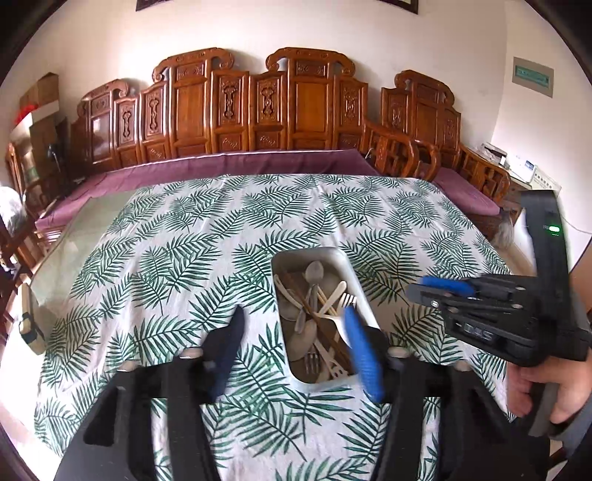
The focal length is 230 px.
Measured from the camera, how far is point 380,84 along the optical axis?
108.4 cm

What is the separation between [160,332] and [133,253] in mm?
225

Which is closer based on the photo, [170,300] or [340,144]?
[170,300]

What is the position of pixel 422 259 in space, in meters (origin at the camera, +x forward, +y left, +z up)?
(0.441, -0.276, -0.016)

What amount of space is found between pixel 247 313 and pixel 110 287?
0.966 feet

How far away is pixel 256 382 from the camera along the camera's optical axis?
255mm

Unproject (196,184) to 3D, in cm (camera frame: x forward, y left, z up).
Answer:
(63.6, 30.7, 20.9)

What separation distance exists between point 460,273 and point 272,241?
423mm

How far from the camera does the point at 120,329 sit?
0.913ft

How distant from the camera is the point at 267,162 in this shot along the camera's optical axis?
1045mm

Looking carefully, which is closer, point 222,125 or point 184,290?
point 184,290

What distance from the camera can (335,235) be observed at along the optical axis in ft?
1.579

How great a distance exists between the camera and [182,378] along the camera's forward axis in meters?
0.072

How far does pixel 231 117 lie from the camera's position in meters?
1.094

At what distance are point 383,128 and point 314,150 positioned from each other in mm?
414

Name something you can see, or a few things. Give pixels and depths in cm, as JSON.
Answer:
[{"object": "tray", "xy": [353, 283], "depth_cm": 33.3}, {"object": "utensils", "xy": [318, 315], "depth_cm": 31.7}]

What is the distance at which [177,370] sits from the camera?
7.6cm

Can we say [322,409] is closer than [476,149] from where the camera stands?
Yes
